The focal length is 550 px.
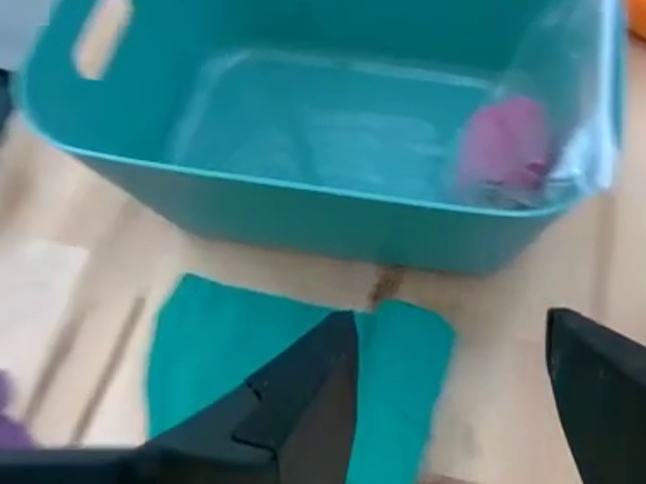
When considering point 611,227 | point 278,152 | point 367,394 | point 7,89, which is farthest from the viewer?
point 7,89

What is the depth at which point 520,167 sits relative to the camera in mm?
278

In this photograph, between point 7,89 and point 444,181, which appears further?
point 7,89

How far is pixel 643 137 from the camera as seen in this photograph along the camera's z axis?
0.354 metres

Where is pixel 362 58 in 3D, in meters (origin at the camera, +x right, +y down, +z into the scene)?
(0.029, -0.131, 0.394)

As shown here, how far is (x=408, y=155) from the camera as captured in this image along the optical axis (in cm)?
36.1

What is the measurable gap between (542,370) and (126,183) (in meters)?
0.241

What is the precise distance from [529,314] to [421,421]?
0.314 feet

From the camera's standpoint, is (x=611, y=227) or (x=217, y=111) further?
(x=217, y=111)

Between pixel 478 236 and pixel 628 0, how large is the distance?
10.01 inches

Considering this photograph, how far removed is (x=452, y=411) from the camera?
0.969 ft

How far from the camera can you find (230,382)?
0.314 metres

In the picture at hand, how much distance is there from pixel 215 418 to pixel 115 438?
28.5 centimetres

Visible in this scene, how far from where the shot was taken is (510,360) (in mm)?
305

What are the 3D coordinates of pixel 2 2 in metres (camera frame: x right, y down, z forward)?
(-0.862, -0.653, 1.636)

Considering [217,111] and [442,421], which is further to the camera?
[217,111]

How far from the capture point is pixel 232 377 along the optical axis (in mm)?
315

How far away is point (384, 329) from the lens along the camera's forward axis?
29.3 centimetres

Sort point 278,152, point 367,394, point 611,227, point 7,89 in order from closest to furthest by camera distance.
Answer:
point 367,394 < point 611,227 < point 278,152 < point 7,89

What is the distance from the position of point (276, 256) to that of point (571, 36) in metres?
0.208

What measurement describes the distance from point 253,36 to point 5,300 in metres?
0.235

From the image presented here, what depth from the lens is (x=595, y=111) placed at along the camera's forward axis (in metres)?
0.208

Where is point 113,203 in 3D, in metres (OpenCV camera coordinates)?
(-0.134, -0.025, 0.380)
